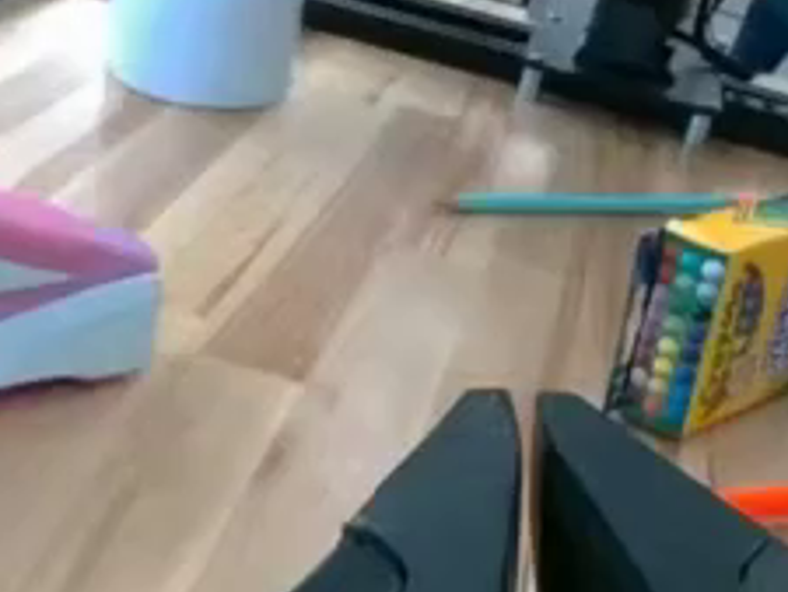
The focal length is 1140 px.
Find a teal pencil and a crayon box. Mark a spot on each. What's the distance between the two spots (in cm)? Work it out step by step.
Teal pencil: at (481, 204), depth ≈ 56.3 cm
Crayon box: at (747, 264), depth ≈ 39.4 cm
Gap in the image plane ≈ 9.0 cm
Depth gap = 56.3 - 39.4 = 16.9 cm
Straight-line distance = sqrt(gap in the image plane^2 + depth gap^2) = sqrt(9.0^2 + 16.9^2) = 19.1 cm
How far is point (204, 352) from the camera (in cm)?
40.4
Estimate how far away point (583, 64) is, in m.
0.736
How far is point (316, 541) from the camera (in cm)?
33.3
